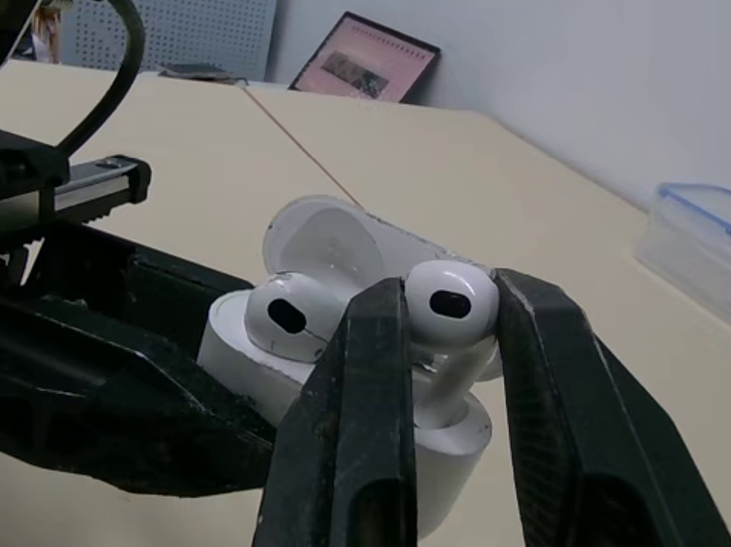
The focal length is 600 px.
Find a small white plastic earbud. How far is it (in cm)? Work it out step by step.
Position in the image: (293, 316)
Edges: (272, 352), (309, 278)
Apparent span = √((309 − 272)² + (352 − 278)²) = 83 px
Physical span ≈ 1.3 cm
Depth = focal length × physical span ÷ apparent span = 600 × 1.3 ÷ 83 = 9.4 cm
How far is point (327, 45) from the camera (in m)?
1.137
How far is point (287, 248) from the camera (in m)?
0.106
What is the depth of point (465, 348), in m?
0.093
